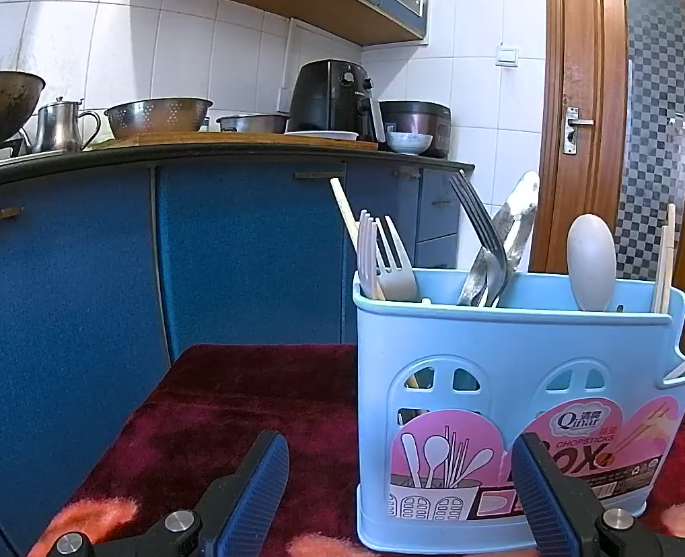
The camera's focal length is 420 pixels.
Depth of the surface at <500, 170> from the viewer in millimetres? Roughly is fine. Answer in JSON.
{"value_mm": 1460}
depth of the surface at <341, 498>
Give it in millimetres. Roughly is fine. Answer in JSON.
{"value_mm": 230}
Which of these is closer to the viewer: the surface at <605, 124> or the surface at <499, 285>? Answer in JSON.
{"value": "surface at <499, 285>"}
In three-dimensional space, how far apart are the surface at <407, 231> and the surface at <262, 182> in millimetres? Roughly is fine. Answer in JSON.
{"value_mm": 603}
Work out how far the surface at <256, 56> is from the camera's viewpoint. Give it in millimetres. Roughly is fine. Answer in JSON.
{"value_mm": 1231}
From where the camera sits, does the surface at <407, 231> lie nearer than the surface at <262, 182>? Answer in JSON.
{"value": false}
